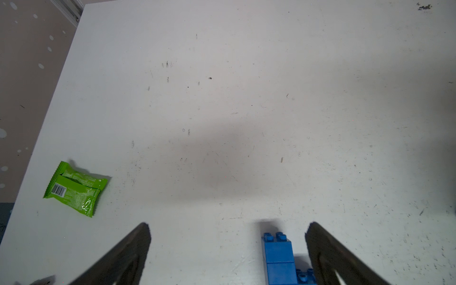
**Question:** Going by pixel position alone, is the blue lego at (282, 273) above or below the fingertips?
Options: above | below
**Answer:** below

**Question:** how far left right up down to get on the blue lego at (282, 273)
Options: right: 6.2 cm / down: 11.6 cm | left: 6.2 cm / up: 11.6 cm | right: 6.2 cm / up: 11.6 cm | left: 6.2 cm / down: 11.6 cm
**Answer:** right: 6.2 cm / down: 11.6 cm

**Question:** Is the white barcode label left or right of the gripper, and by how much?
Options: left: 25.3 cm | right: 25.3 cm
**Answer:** left: 25.3 cm

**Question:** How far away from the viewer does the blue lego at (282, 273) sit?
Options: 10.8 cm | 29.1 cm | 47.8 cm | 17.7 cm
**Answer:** 17.7 cm

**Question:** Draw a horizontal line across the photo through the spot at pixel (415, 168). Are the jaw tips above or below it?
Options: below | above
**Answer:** below

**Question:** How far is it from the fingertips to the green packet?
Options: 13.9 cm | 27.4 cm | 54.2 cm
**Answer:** 27.4 cm

